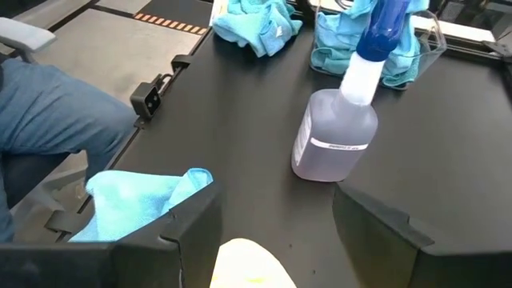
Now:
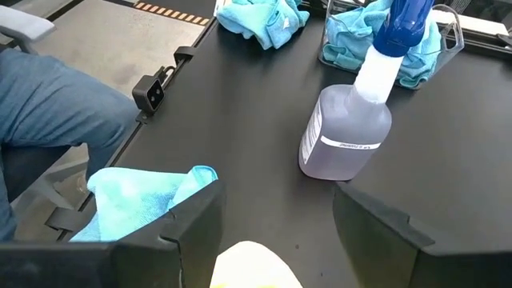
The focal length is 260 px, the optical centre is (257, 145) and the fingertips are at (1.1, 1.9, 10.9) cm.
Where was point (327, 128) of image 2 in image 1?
[316, 130]
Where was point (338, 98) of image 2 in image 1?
[325, 101]
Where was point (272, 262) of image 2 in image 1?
[265, 259]
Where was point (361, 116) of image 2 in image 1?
[347, 118]
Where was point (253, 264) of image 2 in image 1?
[246, 260]
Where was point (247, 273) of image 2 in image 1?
[239, 266]
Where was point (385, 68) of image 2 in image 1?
[367, 72]
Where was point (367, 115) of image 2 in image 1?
[353, 117]
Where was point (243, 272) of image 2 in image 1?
[236, 265]
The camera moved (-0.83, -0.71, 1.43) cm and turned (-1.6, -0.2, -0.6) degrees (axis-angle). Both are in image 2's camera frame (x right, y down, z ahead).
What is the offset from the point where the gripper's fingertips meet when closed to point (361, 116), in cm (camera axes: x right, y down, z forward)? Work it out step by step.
Match in image 1: (347, 118)
Lens distortion: small
Corrected for the turn = (347, 118) rotated by (1.6, 0.2, 0.6) degrees = (349, 112)
Parallax in x = 349 − 361 = -12 px
Pixels from centre = 349 − 257 = 92 px
Depth = (focal length × move right − pixels from centre × move ahead) / parallax = (260 × (-0.83) − 92 × 1.43) / (-12) = (-215.8 − 131.56) / (-12) = -347.36 / (-12) = 28.9 cm
Right of the camera = (x − centre x) × depth / focal length = (361 − 257) × 28.9 / 260 = 11.6 cm
Down from the camera = (y − centre y) × depth / focal length = (116 − 145) × 28.9 / 260 = -3.2 cm
From the fingertips = (right, down, depth) − fingertips = (11.6, -3.2, 28.9) − (1.1, 1.9, 10.9) = (10.5, -5.1, 18.0) cm
Between the fingers? no
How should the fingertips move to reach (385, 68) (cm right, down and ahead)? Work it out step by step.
Match in image 1: (367, 72)
Lens distortion: small
Corrected for the turn = (367, 72) rotated by (1.6, 0.2, 0.6) degrees = (370, 65)
Parallax in x = 370 − 385 = -15 px
Pixels from centre = 370 − 257 = 113 px
Depth = (focal length × move right − pixels from centre × move ahead) / parallax = (260 × (-0.83) − 113 × 1.43) / (-15) = (-215.8 − 161.59) / (-15) = -377.39 / (-15) = 25.2 cm
Right of the camera = (x − centre x) × depth / focal length = (385 − 257) × 25.2 / 260 = 12.4 cm
Down from the camera = (y − centre y) × depth / focal length = (68 − 145) × 25.2 / 260 = -7.5 cm
From the fingertips = (right, down, depth) − fingertips = (12.4, -7.5, 25.2) − (1.1, 1.9, 10.9) = (11.3, -9.4, 14.3) cm
Between the fingers? no
